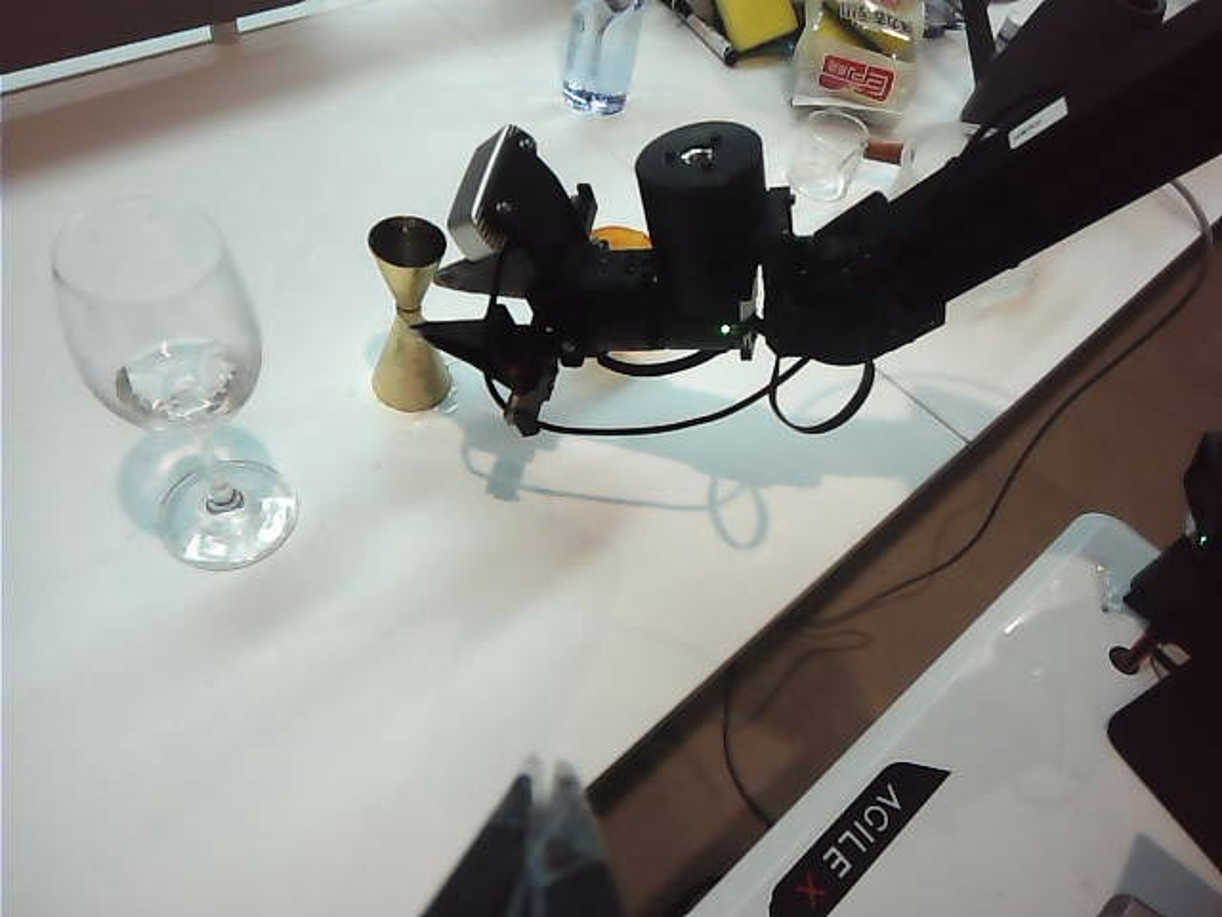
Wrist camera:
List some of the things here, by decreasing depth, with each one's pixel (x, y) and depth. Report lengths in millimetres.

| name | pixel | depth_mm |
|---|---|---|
| black marker pen | [709, 35] | 915 |
| clear snack packet | [860, 56] | 827 |
| clear plastic bottle | [604, 35] | 757 |
| clear wine glass | [159, 321] | 360 |

